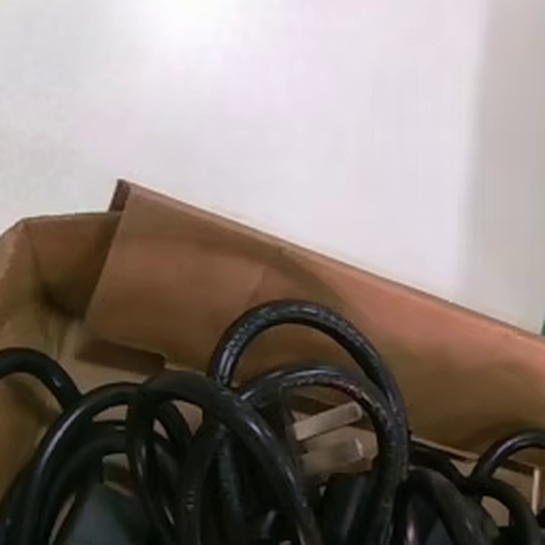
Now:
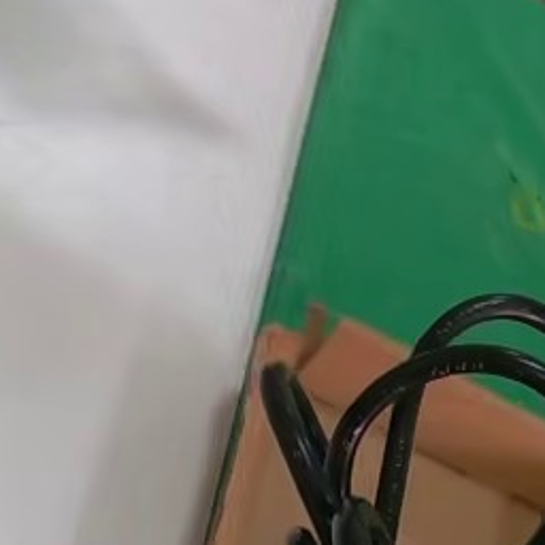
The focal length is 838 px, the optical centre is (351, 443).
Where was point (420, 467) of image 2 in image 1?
out of view
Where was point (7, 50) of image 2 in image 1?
out of view
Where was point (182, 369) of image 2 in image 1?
out of view
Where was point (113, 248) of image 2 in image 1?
out of view
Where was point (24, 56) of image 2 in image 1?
out of view
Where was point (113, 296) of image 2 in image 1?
out of view
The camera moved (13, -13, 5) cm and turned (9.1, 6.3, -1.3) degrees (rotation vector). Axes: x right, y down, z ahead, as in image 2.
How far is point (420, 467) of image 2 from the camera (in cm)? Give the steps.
Match in image 1: out of view, so can't triangulate
Estimated depth: about 44.3 cm
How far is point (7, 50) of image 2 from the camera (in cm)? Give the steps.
Match in image 1: out of view, so can't triangulate
Estimated depth: about 43.0 cm
